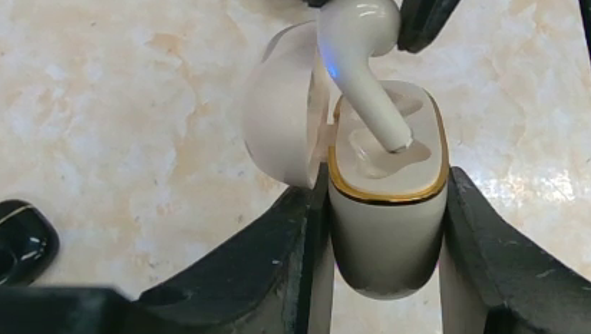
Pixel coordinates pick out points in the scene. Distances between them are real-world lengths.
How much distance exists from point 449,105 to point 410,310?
0.417 ft

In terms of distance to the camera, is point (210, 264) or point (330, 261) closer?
point (210, 264)

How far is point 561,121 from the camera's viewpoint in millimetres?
372

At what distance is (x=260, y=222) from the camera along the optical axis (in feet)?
0.36

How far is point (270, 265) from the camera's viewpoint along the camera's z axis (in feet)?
0.29

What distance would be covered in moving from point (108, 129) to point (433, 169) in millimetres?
301

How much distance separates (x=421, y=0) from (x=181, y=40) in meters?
0.32

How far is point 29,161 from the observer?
373 millimetres

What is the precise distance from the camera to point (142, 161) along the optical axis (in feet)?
1.22

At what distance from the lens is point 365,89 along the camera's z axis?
103 mm

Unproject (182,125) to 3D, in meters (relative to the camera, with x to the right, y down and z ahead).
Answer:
(-0.065, -0.025, 0.378)

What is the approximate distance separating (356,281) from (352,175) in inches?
0.85

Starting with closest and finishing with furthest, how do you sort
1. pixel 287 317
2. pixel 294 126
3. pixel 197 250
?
pixel 287 317 → pixel 294 126 → pixel 197 250

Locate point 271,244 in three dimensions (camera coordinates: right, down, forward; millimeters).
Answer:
(-3, 12, 98)

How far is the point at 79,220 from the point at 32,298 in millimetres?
338

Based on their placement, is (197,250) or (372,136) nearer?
(372,136)

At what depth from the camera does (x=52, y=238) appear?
34.3cm

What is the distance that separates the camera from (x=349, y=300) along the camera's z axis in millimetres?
340

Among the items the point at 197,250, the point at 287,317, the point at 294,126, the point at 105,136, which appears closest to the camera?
the point at 287,317

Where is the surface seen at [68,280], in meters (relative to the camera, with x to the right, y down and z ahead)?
(-0.116, 0.058, 0.349)

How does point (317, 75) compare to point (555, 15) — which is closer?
point (317, 75)

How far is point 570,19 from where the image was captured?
398mm

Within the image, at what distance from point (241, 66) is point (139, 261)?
12.9cm
